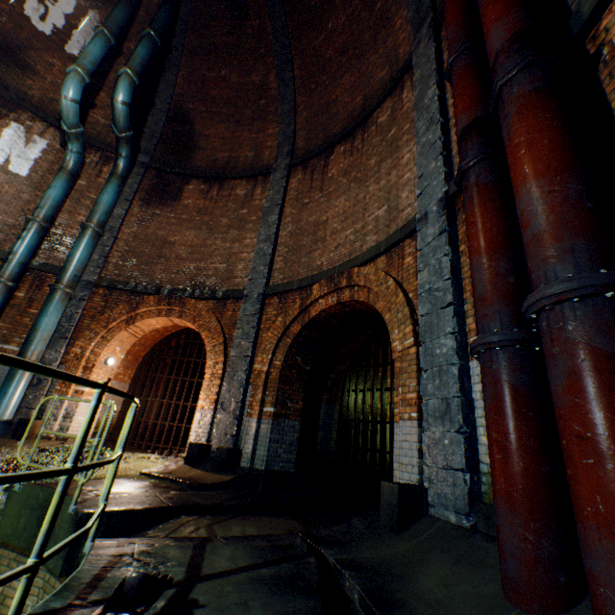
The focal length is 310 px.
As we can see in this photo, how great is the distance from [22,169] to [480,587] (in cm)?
1393

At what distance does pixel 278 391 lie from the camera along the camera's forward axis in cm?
732

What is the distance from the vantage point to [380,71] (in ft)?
29.2

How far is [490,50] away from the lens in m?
3.14

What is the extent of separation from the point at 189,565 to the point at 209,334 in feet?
22.4

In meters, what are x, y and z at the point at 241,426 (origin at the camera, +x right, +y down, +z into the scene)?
(-1.57, 2.83, 7.34)

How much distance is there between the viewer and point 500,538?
215cm

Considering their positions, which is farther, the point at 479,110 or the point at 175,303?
the point at 175,303

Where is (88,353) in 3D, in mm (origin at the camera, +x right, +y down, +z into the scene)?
(-6221, 1299, 8750)

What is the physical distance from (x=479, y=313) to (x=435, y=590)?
216cm

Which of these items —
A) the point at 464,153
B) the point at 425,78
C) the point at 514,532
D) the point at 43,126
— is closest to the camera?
the point at 514,532

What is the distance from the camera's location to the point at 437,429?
364 centimetres

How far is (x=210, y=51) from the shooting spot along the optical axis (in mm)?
12195

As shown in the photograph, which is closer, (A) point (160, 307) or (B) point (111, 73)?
(A) point (160, 307)

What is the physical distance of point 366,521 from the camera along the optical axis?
373 centimetres

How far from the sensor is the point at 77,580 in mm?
2047

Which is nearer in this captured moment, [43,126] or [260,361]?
[260,361]

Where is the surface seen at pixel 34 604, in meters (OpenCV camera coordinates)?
(-3.56, 3.88, 4.01)

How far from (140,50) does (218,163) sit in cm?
385

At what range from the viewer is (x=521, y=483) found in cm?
211

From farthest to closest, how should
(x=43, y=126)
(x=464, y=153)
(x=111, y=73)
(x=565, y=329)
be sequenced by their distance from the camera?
1. (x=111, y=73)
2. (x=43, y=126)
3. (x=464, y=153)
4. (x=565, y=329)

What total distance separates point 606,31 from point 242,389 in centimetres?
775

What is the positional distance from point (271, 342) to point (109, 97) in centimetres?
1147
